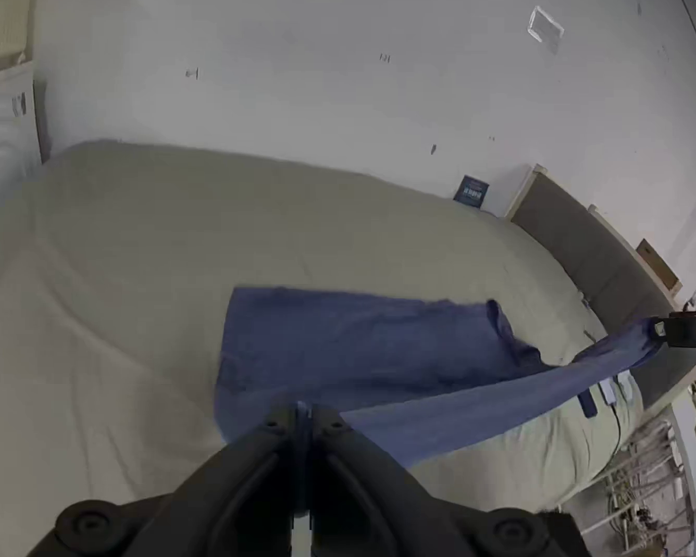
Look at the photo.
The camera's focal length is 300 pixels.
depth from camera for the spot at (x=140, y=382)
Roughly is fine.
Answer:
29 centimeters
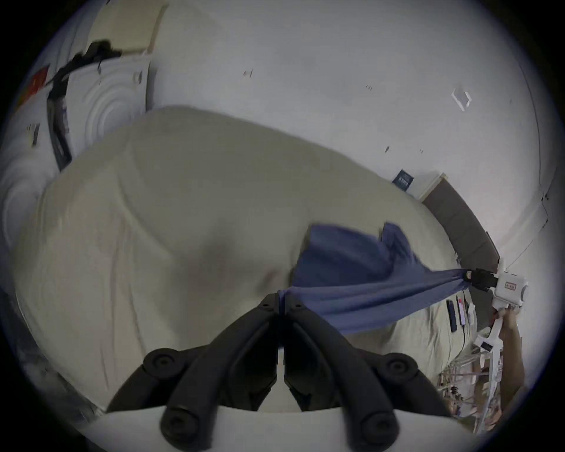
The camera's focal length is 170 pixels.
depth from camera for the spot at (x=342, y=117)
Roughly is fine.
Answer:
80 centimeters
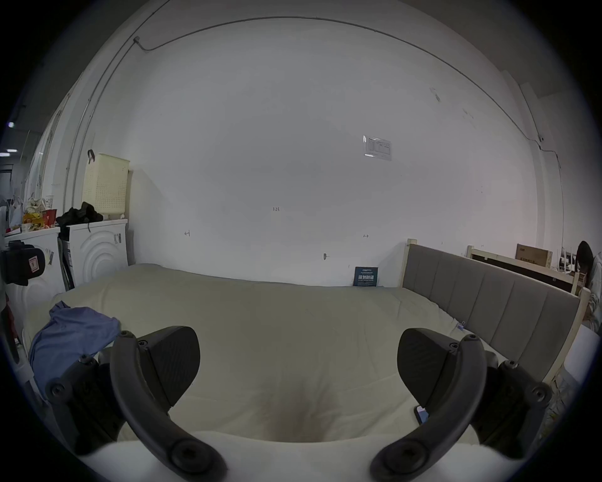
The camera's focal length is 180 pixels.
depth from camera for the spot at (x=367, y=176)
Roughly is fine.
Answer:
111 centimeters
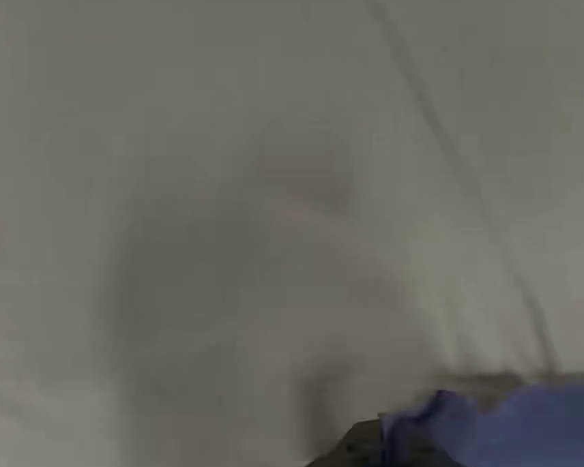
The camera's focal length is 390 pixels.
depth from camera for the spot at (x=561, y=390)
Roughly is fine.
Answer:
11 centimeters
